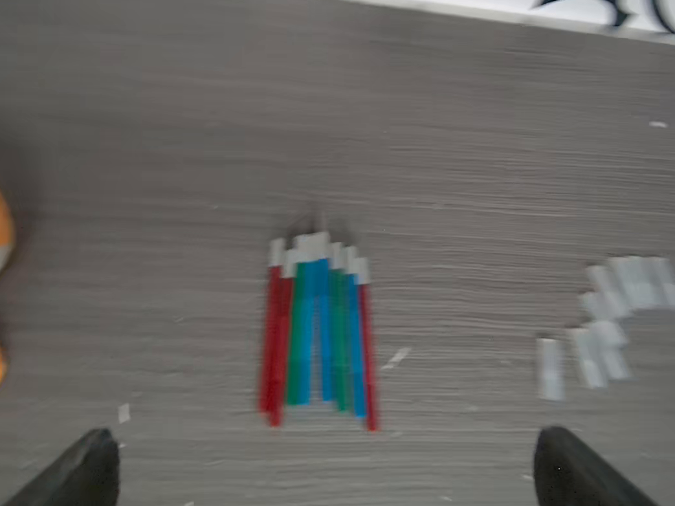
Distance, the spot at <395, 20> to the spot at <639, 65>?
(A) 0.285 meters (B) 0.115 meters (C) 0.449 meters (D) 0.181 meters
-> A
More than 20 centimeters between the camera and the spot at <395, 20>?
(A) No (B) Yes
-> B
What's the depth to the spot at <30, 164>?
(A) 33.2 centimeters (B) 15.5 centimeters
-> A
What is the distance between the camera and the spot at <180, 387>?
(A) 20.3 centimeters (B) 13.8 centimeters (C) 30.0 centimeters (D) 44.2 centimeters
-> C
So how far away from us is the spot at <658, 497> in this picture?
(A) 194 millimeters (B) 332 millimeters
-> B
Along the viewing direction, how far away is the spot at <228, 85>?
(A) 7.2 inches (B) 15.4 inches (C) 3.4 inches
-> B
